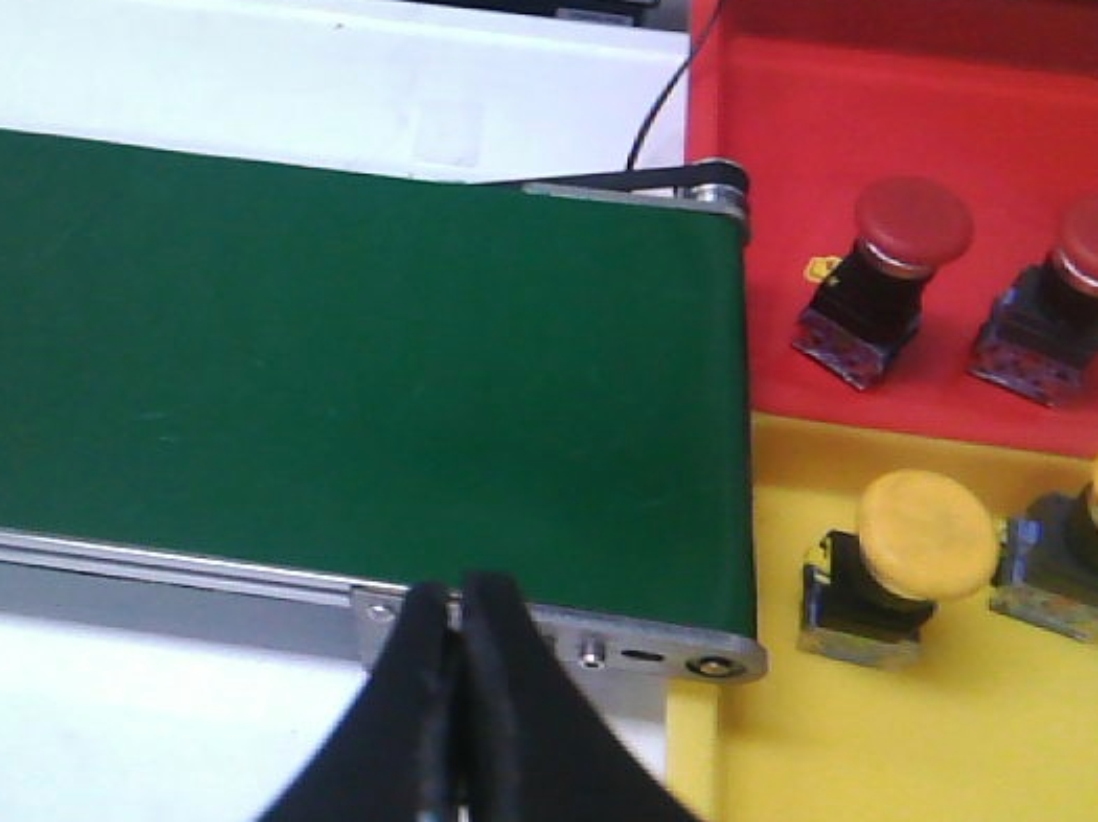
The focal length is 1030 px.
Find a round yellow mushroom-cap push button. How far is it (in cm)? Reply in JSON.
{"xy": [925, 530], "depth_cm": 28.4}
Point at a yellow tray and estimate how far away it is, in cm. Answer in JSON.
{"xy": [956, 779], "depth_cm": 32.2}
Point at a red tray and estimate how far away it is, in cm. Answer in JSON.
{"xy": [841, 78], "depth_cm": 49.7}
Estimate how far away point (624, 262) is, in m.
0.343
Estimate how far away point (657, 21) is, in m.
0.521
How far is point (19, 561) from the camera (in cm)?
29.6
